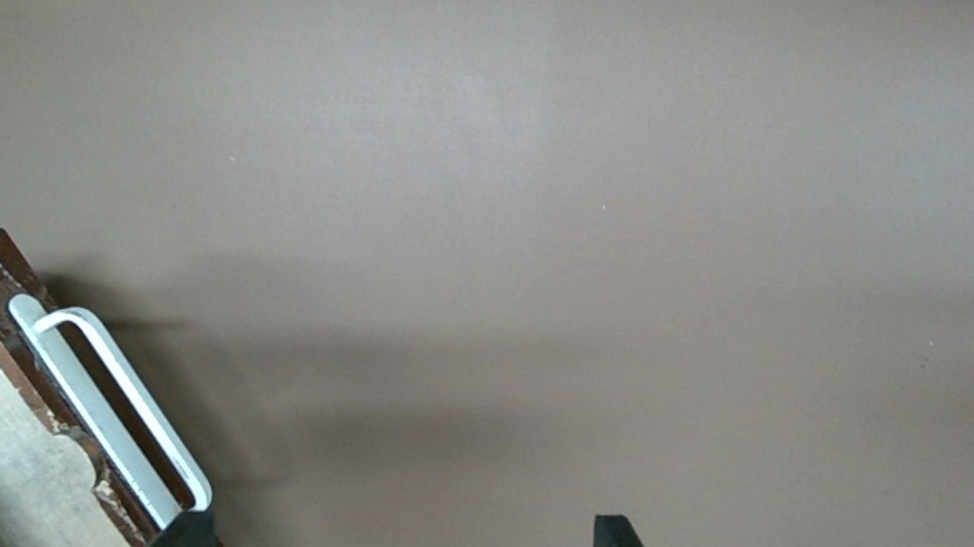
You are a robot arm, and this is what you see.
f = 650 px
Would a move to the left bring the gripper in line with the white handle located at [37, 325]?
yes
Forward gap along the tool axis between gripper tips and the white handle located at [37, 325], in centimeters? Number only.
25.2
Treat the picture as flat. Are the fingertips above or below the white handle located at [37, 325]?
below
